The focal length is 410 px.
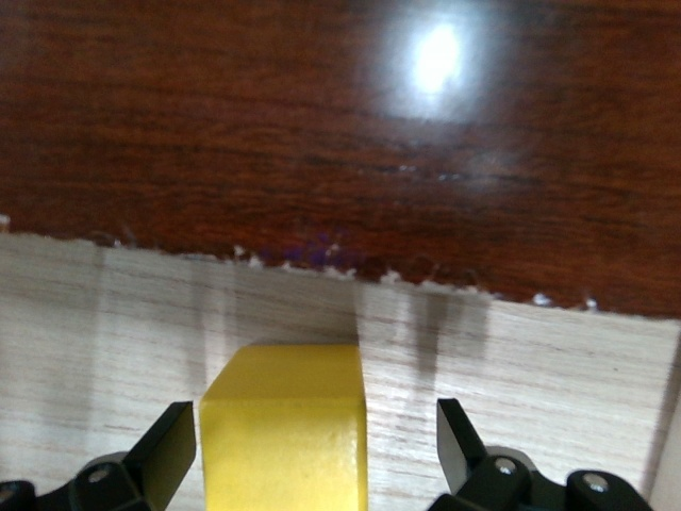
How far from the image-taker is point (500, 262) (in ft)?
0.252

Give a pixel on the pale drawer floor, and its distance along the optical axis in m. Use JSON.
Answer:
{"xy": [553, 363], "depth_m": 0.166}

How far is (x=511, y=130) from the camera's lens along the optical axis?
75 mm

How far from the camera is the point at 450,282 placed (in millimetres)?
77

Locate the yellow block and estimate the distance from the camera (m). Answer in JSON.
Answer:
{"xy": [284, 426], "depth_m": 0.118}

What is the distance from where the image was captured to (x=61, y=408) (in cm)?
16.9

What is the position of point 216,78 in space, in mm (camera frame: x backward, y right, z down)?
(-76, -24, -33)

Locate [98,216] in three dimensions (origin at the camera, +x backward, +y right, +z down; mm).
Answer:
(-77, -46, -8)

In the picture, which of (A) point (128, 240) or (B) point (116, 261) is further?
(B) point (116, 261)

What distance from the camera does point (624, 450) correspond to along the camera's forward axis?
170mm

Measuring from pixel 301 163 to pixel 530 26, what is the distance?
0.158ft

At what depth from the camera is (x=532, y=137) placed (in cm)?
7.5

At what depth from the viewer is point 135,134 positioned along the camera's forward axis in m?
0.077

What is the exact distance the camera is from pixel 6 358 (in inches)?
6.54

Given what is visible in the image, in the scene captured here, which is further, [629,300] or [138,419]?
[138,419]

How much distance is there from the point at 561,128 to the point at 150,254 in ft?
0.481

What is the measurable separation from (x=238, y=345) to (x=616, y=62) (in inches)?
5.82

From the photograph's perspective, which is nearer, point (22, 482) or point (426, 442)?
point (22, 482)

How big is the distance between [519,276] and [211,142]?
63 mm
